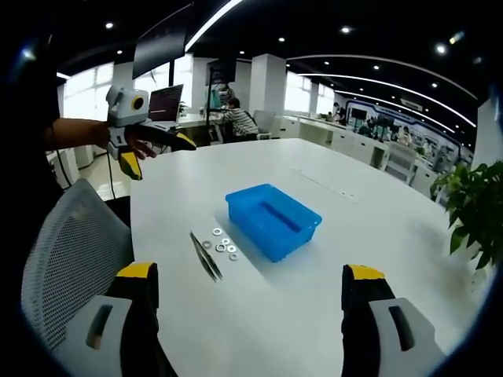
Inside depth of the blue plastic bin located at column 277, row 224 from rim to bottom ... 0.05 m
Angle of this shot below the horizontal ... 29°
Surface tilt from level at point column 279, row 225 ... 1°
